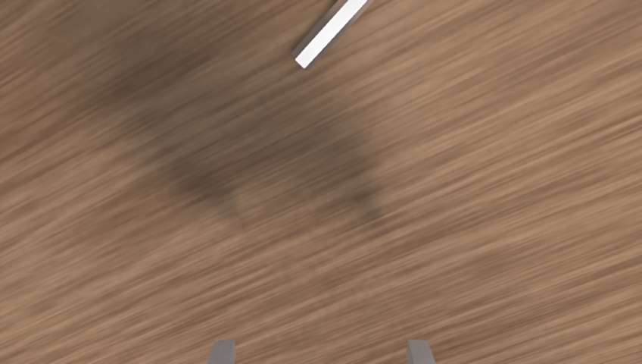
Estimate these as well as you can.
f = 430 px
What's the camera's distance to the point at x=198, y=29? Answer in centimeters. A rough figure will do. 16 centimeters
What's the camera's distance to the point at x=48, y=184? Answer in centimeters. A rough figure will do. 19 centimeters
What's the camera's distance to the point at x=589, y=274? Answer in centimeters. A rough figure will do. 21 centimeters
